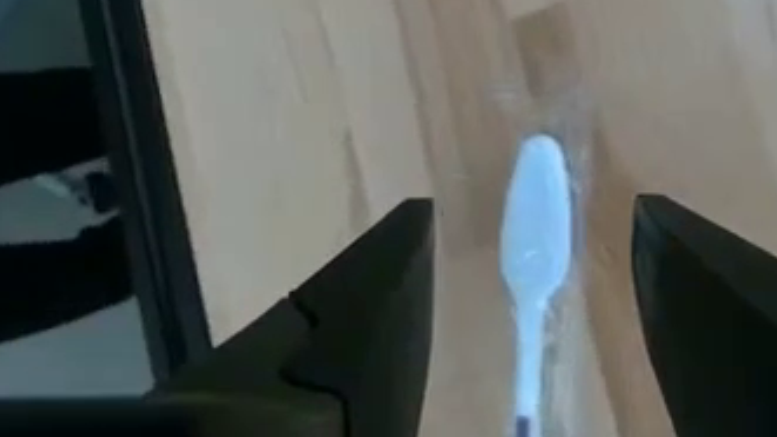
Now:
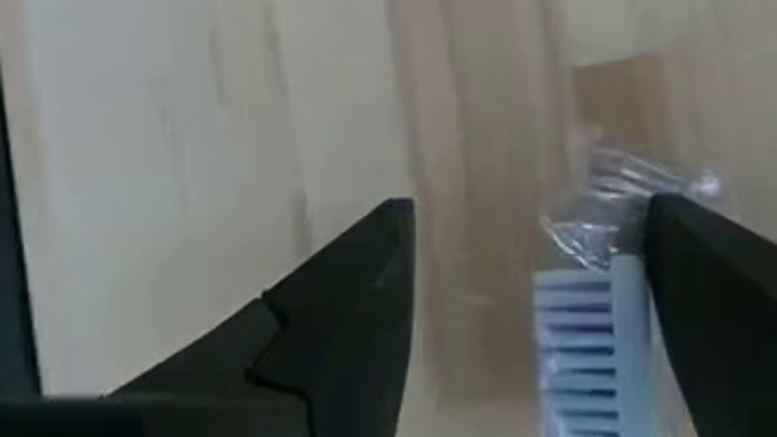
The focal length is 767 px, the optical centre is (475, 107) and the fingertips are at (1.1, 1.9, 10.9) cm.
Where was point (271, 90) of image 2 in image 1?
[326, 71]
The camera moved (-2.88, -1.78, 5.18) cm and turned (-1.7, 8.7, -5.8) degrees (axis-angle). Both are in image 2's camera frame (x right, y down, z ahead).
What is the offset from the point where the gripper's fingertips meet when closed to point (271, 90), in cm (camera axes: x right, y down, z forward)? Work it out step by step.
In image 1: (326, 71)
Lens distortion: small
Corrected for the turn = (326, 71) rotated by (1.7, -8.7, 5.8) degrees = (206, 25)
Shift in x = 206 − 271 = -65 px
Pixels from centre = 206 − 475 = -269 px
Depth = (focal length × move right − pixels from centre × move ahead) / shift = (767 × (-2.88) − (-269) × 5.18) / (-65) = (-2208.96 − (-1393.42)) / (-65) = -815.54 / (-65) = 12.5 cm
Right of the camera = (x − centre x) × depth / focal length = (271 − 475) × 12.5 / 767 = -3.3 cm
Down from the camera = (y − centre y) × depth / focal length = (90 − 107) × 12.5 / 767 = -0.3 cm
Offset = (right, down, depth) − fingertips = (-3.3, -0.3, 12.5) − (1.1, 1.9, 10.9) = (-4.4, -2.2, 1.6) cm
Would closing now pinch that exact spot? no
